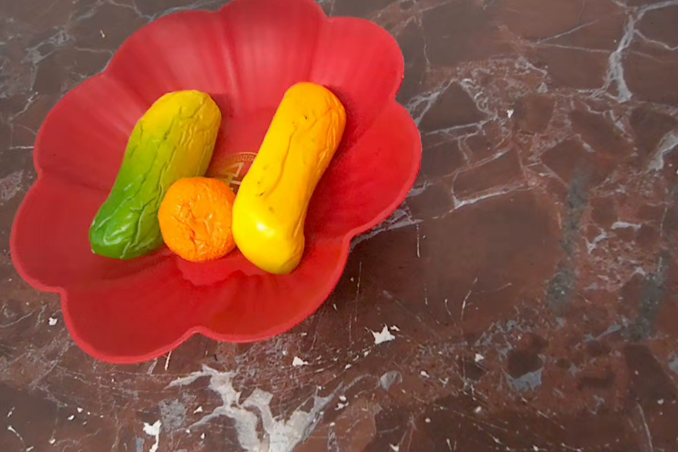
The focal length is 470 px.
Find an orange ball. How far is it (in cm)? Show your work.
Pixel: (197, 203)
Opposite edges: (159, 219), (231, 218)
Apparent size = √((231 − 159)² + (219 − 218)²) = 72 px
Real size ≈ 4.2 cm
Depth = focal length × real size ÷ apparent size = 470 × 4.2 ÷ 72 = 27.4 cm
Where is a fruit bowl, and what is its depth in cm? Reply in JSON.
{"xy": [242, 52], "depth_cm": 35.0}
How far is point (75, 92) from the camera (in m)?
0.327
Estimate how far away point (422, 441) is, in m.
0.234
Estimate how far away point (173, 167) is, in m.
0.295
